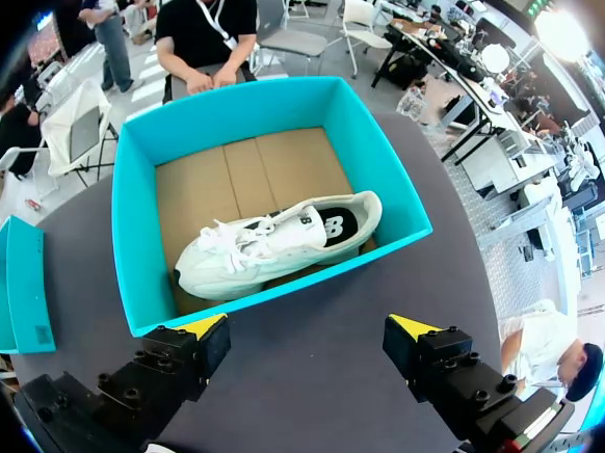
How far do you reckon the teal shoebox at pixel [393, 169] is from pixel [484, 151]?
A straight line from the teal shoebox at pixel [393, 169] to pixel [484, 151] would be 194.2 centimeters long.
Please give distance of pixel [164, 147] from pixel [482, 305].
The distance from pixel [164, 147] to pixel [482, 305] is 77.6 centimeters.
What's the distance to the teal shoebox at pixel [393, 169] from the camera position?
The teal shoebox at pixel [393, 169] appears at a camera distance of 28.5 centimeters.
